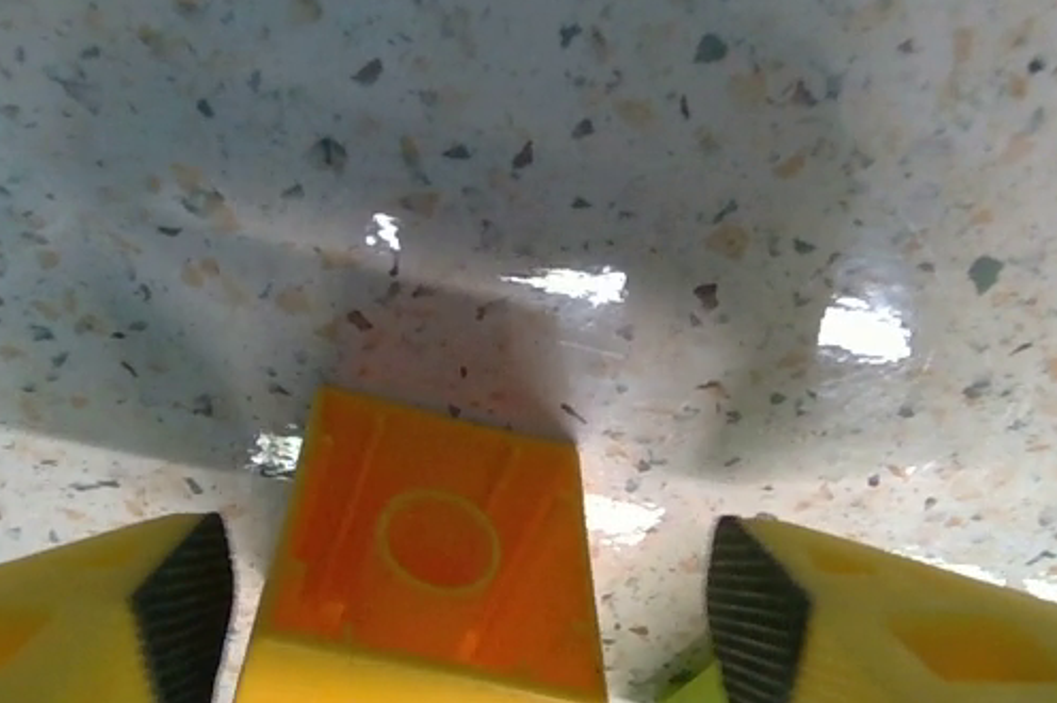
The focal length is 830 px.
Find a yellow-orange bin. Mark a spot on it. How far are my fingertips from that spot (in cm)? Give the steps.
Where the fingertips would meet: at (469, 559), depth ~ 9.3 cm
Yellow-orange bin: at (427, 638), depth ~ 7.1 cm
Ahead = object depth - fingertip depth = 7.1 - 9.3 = -2.2 cm
Right of the fingertips ~ -0.4 cm
Down from the fingertips ~ -0.1 cm
Straight-line distance = sqrt(ahead**2 + right**2 + down**2) = sqrt((-2.2)**2 + (-0.4)**2 + (-0.1)**2) = 2.2 cm
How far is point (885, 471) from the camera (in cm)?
9.8
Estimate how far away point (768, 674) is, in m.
0.076
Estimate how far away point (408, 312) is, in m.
0.088
